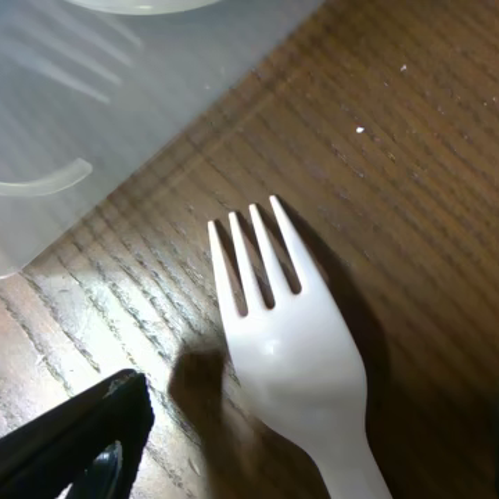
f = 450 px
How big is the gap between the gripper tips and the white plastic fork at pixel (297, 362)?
0.4 in from the fingertips.
